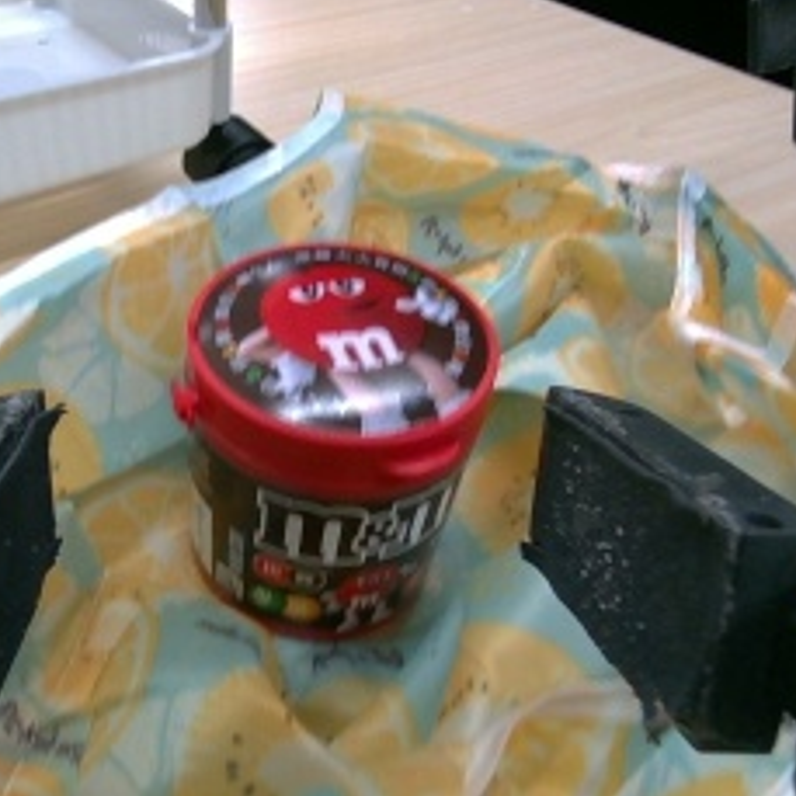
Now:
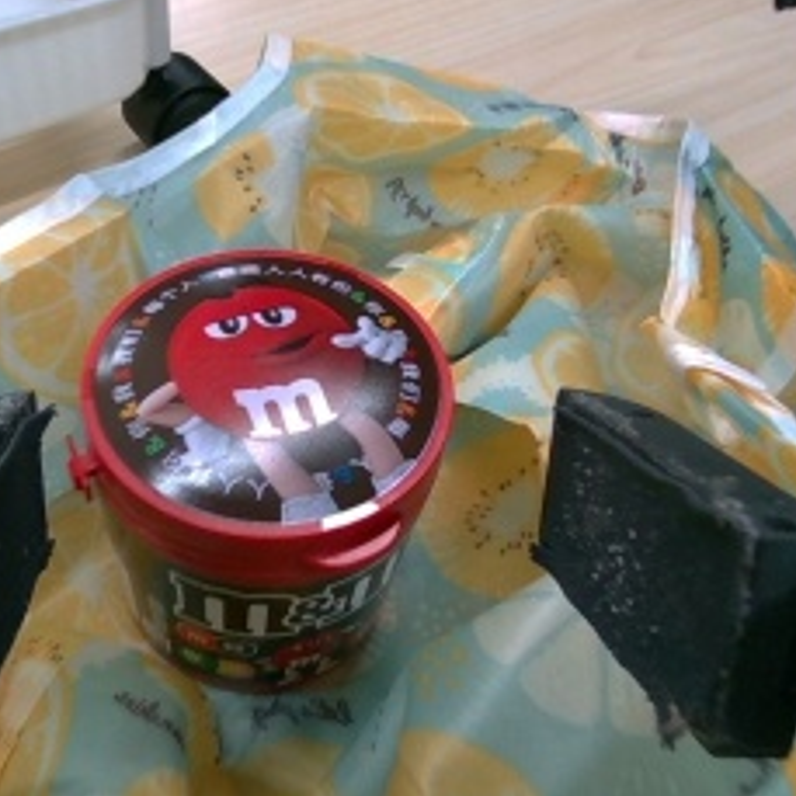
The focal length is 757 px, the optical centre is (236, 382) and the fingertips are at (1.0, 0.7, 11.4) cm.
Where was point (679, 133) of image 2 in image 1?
[678, 178]
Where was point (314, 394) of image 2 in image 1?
[384, 338]
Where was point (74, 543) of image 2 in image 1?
[146, 514]
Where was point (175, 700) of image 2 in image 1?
[249, 629]
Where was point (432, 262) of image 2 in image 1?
[465, 282]
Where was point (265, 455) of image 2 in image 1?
[346, 383]
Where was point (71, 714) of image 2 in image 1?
[156, 637]
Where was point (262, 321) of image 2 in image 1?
[336, 289]
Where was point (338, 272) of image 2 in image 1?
[396, 259]
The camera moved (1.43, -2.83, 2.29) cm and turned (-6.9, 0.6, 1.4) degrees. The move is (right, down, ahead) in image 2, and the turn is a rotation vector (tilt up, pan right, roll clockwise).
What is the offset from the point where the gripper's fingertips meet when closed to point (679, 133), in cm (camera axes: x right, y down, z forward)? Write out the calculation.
Match in image 1: (678, 178)
Lens distortion: small
Without the rotation = (678, 178) rotated by (6.9, -0.6, -1.4) degrees = (679, 67)
Shift in y = 67 - 133 = -66 px
Pixels from centre = 67 - 382 = -315 px
Depth = (focal length * move down - pixels from centre * move ahead) / shift = (757 * (-2.83) - (-315) * 2.29) / (-66) = (-2142.31 - (-721.35)) / (-66) = -1420.96 / (-66) = 21.5 cm
Right of the camera: about 12.7 cm
Down from the camera: about -7.2 cm
From the fingertips = (right, down, depth) - fingertips = (12.7, -7.2, 21.5) - (1.0, 0.7, 11.4) = (11.7, -7.9, 10.1) cm
Between the fingers? no
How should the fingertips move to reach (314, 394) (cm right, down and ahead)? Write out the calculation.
Match in image 1: (384, 338)
Lens distortion: small
Without the rotation = (384, 338) rotated by (6.9, -0.6, -1.4) degrees = (376, 242)
Shift in y = 242 - 394 = -152 px
Pixels from centre = 242 - 382 = -140 px
Depth = (focal length * move down - pixels from centre * move ahead) / shift = (757 * (-2.83) - (-140) * 2.29) / (-152) = (-2142.31 - (-320.6)) / (-152) = -1821.71 / (-152) = 12.0 cm
Right of the camera = (x - centre x) * depth / focal length = (314 - 236) * 12.0 / 757 = 1.2 cm
Down from the camera = (y - centre y) * depth / focal length = (394 - 382) * 12.0 / 757 = 0.2 cm
From the fingertips = (right, down, depth) - fingertips = (1.2, 0.2, 12.0) - (1.0, 0.7, 11.4) = (0.2, -0.5, 0.6) cm
Between the fingers? maybe
